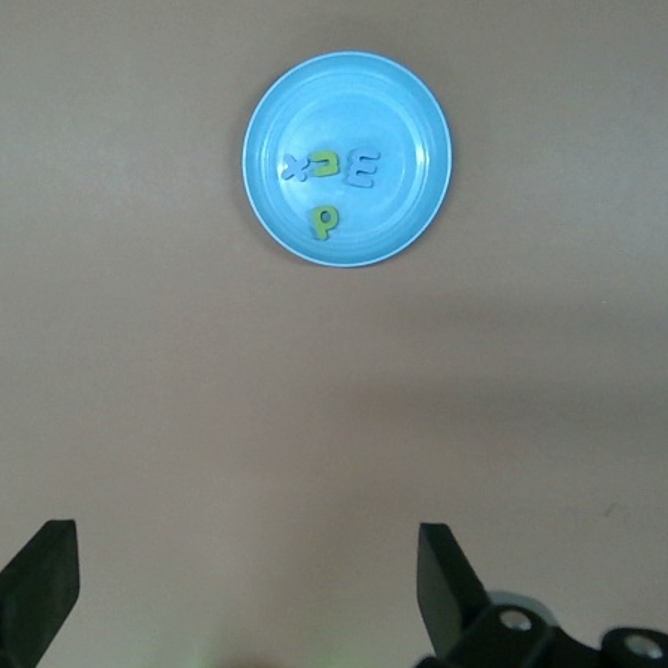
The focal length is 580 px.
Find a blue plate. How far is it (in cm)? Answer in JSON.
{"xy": [346, 151], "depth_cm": 56.9}
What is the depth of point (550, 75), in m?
0.553
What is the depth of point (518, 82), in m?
0.555
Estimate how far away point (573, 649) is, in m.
0.105
